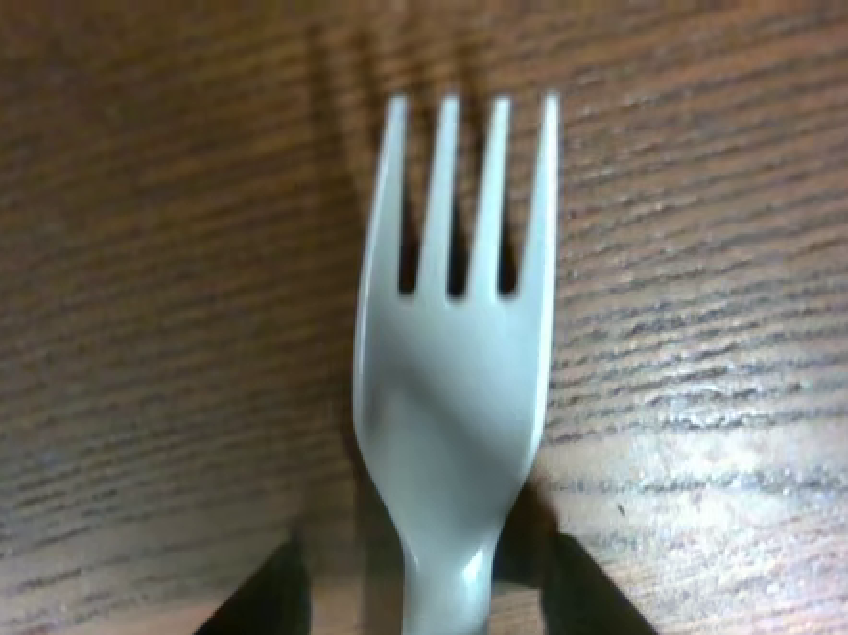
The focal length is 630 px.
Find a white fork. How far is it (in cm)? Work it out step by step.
Pixel: (449, 352)
Edges: (354, 385), (546, 396)
Span in the image = √((546 - 354)² + (396 - 385)²) = 192 px
Real span ≈ 2.6 cm
Depth = focal length · real span / span in the image = 630 · 2.6 / 192 = 8.5 cm
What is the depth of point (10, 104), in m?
0.07
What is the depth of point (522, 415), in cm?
8.7
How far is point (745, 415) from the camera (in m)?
0.09
